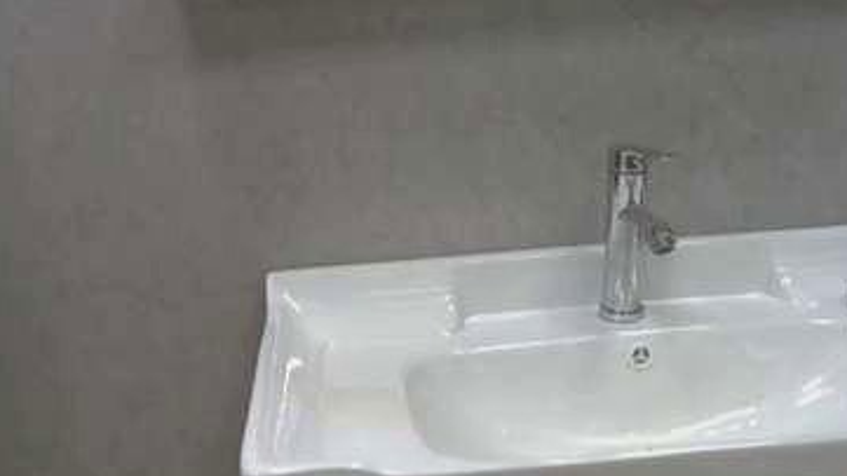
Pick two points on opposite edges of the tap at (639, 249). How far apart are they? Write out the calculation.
Physical size ~ 19.0 cm
Opposite edges: (634, 319), (647, 148)
Size in pixels = sqrt((647 - 634)**2 + (319 - 148)**2) = 171 px
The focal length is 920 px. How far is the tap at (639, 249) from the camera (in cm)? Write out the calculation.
Distance = focal length * physical size / size in pixels = 920 * 19.0 / 171 = 102.2 cm
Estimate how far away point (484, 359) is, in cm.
98.2
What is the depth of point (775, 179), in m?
1.065
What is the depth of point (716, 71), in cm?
102.3
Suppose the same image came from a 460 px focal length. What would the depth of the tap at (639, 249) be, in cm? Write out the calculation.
Distance = focal length * physical size / size in pixels = 460 * 19.0 / 171 = 51.1 cm
